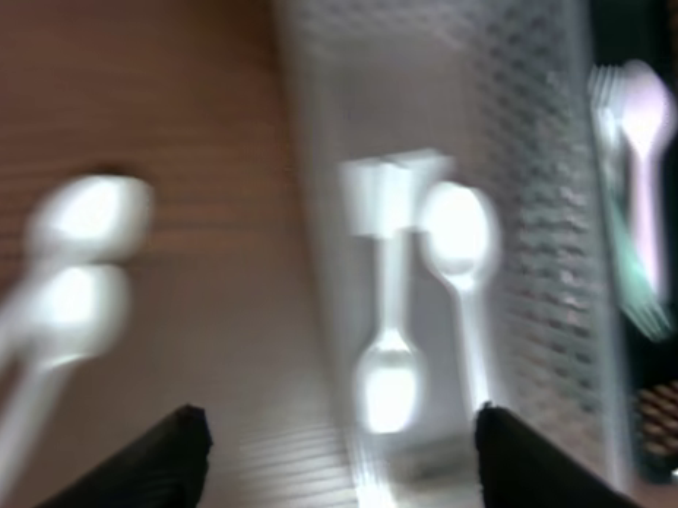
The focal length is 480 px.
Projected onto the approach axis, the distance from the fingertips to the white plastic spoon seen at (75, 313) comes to 6.1 in.
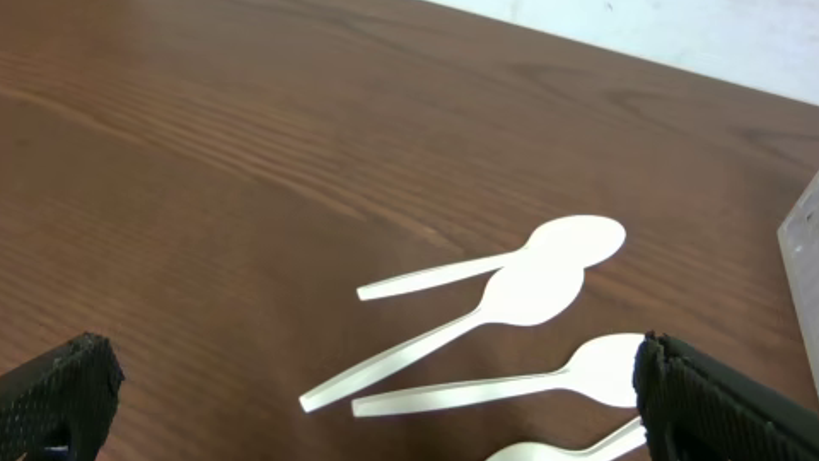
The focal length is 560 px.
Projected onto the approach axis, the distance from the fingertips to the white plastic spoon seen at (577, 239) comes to 8.3 in.
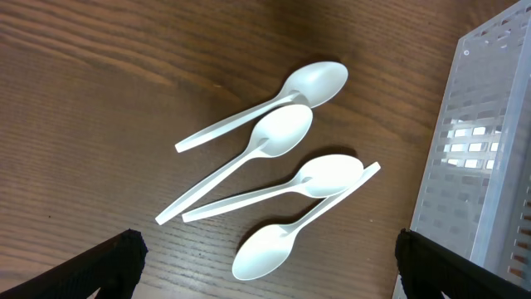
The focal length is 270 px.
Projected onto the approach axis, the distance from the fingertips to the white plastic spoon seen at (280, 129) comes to 6.1 in.
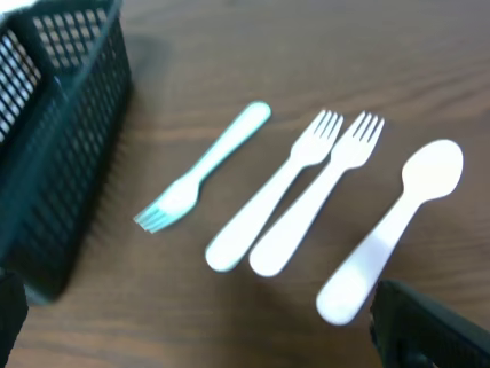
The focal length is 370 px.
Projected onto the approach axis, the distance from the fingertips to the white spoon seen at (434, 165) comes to 6.8 in.
